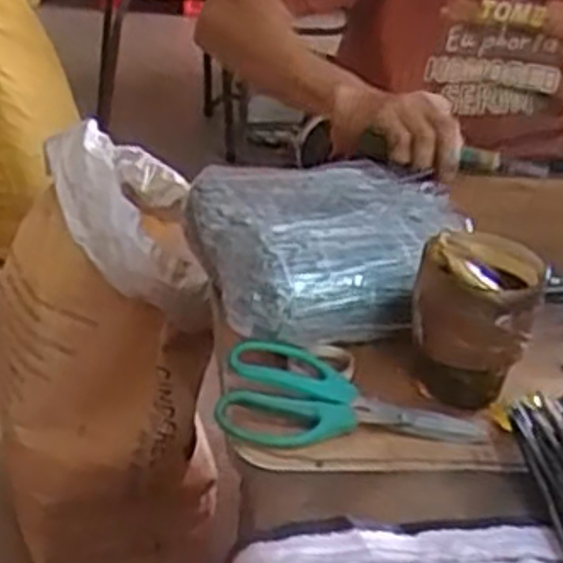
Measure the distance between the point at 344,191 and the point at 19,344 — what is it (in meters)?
0.520

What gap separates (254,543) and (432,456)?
0.159 meters

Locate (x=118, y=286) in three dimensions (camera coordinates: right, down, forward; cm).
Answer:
(-18.6, 0.6, 110.3)

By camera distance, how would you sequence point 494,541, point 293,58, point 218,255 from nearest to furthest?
point 494,541 < point 218,255 < point 293,58

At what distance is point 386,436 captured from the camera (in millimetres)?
688

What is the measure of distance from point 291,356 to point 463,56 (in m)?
0.563

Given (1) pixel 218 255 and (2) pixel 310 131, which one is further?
(2) pixel 310 131

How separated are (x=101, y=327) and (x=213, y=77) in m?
1.555

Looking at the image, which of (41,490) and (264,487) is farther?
(41,490)

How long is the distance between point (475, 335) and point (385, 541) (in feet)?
0.552

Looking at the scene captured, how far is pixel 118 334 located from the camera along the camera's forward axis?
113.7 cm

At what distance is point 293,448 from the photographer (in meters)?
0.666

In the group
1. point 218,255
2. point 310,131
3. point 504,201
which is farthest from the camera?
point 310,131

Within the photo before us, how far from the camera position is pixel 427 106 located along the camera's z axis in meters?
0.886

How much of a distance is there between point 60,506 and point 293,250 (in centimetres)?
63.4

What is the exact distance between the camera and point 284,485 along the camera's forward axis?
0.640 meters

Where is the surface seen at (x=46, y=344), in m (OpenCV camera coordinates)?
(-0.285, 0.076, 1.172)

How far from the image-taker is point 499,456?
0.696m

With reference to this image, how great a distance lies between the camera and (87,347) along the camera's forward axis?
3.798 ft

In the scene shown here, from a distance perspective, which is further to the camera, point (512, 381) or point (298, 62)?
point (298, 62)

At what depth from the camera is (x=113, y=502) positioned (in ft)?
3.914

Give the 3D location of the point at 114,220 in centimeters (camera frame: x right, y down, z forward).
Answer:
(-18.5, -6.8, 107.6)

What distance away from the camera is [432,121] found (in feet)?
2.858
